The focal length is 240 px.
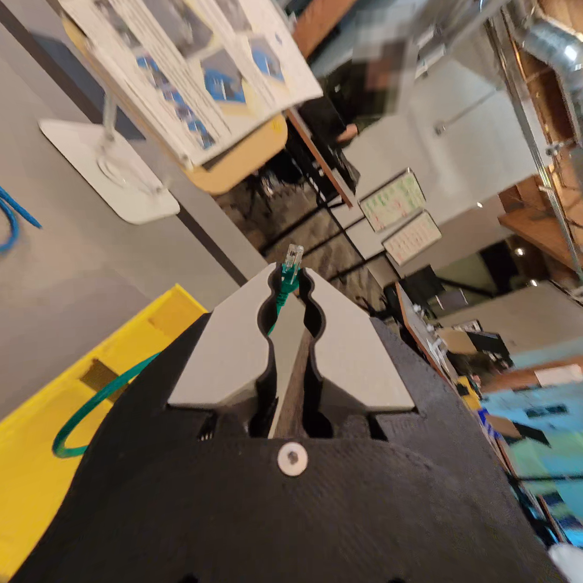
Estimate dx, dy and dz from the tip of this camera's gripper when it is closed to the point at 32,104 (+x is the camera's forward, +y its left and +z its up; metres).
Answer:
(0.293, 0.472, 0.326)

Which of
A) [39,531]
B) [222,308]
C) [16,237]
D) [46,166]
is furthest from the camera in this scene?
[46,166]

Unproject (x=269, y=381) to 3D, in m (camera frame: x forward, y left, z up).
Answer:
(0.074, 0.007, -0.027)

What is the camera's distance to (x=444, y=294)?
3.31 m

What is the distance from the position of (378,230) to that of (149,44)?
138.3 centimetres

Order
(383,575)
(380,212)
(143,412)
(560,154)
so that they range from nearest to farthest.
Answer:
(383,575) < (143,412) < (380,212) < (560,154)

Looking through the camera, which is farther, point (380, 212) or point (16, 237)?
point (380, 212)

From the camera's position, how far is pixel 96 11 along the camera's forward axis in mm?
380

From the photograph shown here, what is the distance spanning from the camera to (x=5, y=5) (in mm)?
495

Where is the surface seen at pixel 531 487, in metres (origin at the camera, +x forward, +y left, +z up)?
(4.187, -4.104, -3.360)

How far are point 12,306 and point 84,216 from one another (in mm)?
194

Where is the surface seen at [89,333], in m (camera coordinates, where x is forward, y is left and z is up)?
(0.354, 0.293, -0.061)

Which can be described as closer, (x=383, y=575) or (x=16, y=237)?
(x=383, y=575)

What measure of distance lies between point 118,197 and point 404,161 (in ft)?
14.90

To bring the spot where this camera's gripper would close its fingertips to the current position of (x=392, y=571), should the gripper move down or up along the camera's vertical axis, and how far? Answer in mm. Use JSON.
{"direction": "down", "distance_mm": 57}

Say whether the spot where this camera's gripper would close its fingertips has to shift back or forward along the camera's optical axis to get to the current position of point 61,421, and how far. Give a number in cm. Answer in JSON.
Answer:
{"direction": "forward", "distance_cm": 13.8}

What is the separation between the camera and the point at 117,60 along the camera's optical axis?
39.1 centimetres

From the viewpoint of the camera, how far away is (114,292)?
408 mm

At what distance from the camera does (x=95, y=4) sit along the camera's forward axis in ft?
1.25

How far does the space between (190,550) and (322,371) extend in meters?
0.04

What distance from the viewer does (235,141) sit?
0.47m

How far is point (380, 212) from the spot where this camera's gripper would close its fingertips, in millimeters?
1505

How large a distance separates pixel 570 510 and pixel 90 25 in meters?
7.67

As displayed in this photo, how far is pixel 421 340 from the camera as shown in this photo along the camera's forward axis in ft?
7.09

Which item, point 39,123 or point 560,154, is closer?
point 39,123

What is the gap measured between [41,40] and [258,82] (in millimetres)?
489

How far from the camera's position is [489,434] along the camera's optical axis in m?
2.73
